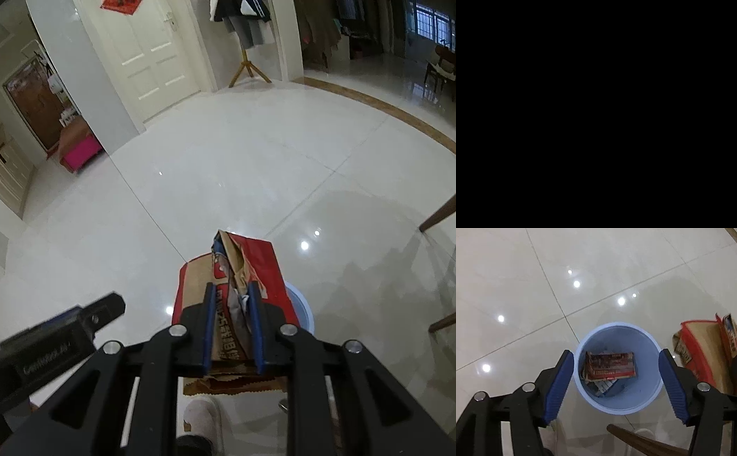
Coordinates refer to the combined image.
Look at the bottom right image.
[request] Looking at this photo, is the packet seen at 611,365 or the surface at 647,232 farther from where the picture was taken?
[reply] The surface at 647,232, I'd say.
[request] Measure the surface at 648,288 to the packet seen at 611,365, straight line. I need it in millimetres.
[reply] Close to 446 mm.
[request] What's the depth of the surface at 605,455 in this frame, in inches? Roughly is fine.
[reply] It's roughly 24 in from the lens.
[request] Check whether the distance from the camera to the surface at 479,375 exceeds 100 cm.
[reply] no
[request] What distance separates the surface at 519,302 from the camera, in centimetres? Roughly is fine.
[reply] The depth is 68 cm.
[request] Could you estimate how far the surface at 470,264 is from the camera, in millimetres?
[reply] Somewhere near 668 mm.
